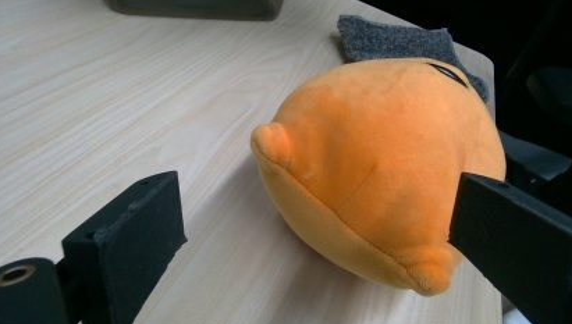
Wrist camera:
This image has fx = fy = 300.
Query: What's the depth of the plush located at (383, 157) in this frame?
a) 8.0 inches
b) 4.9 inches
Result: b
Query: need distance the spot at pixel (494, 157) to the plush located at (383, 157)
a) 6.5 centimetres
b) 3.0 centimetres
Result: a
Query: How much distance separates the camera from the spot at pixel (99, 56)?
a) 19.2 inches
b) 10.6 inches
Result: b
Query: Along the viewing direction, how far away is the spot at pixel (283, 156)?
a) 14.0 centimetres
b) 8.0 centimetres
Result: a
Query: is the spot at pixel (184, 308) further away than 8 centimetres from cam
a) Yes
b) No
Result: a
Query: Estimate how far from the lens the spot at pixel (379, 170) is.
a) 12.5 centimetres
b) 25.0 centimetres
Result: a
